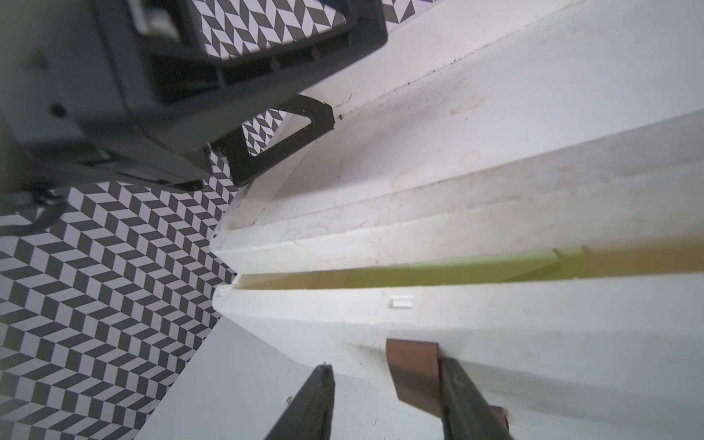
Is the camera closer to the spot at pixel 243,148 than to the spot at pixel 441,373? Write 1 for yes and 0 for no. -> 0
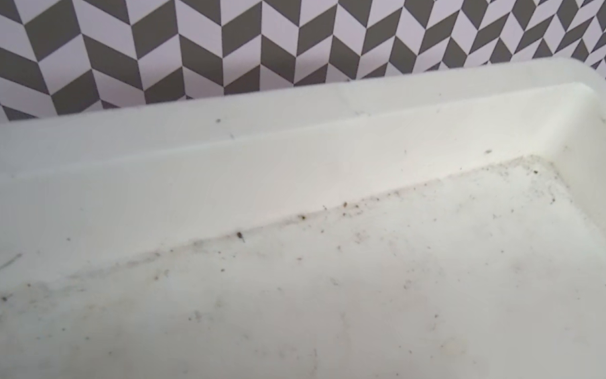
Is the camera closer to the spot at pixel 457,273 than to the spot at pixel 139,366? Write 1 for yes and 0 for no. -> 0
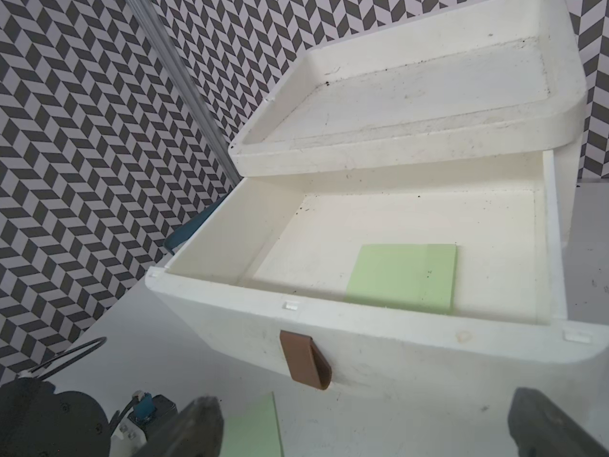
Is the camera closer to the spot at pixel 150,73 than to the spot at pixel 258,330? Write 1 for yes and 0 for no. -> 0
